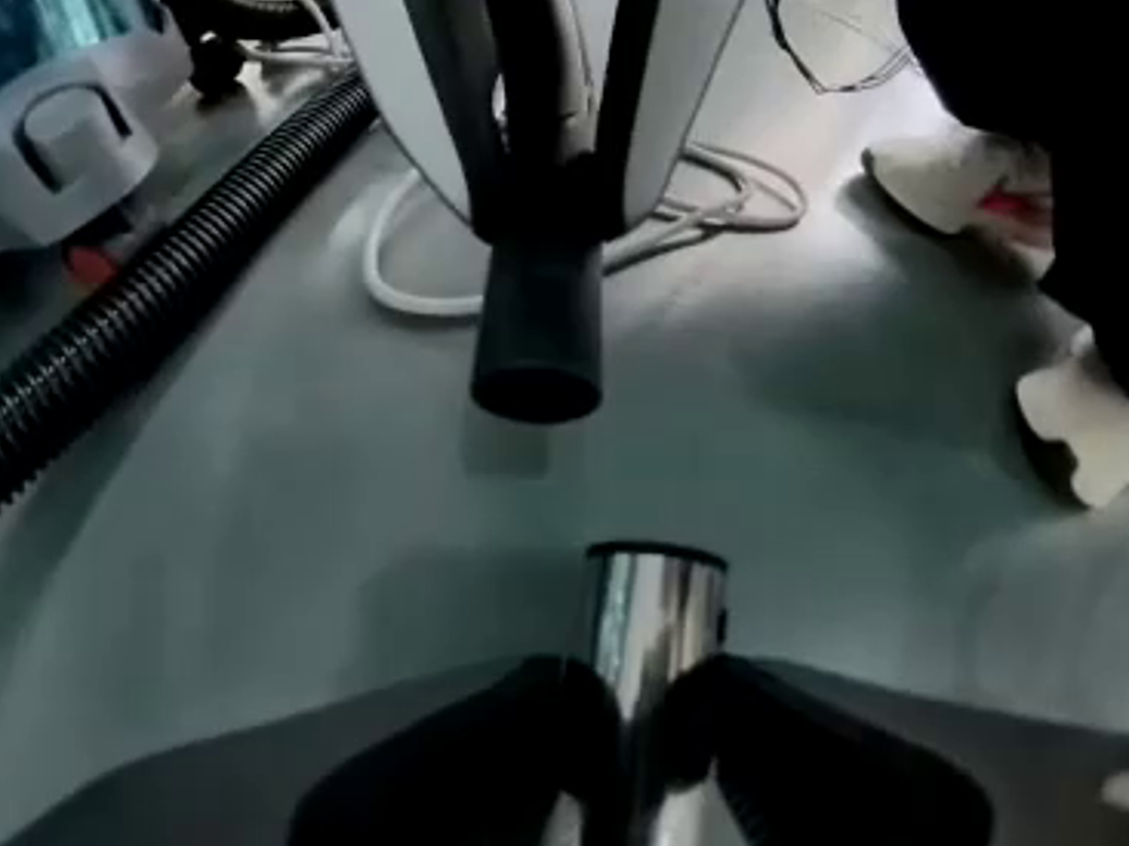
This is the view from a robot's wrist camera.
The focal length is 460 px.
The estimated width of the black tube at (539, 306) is three centimetres.
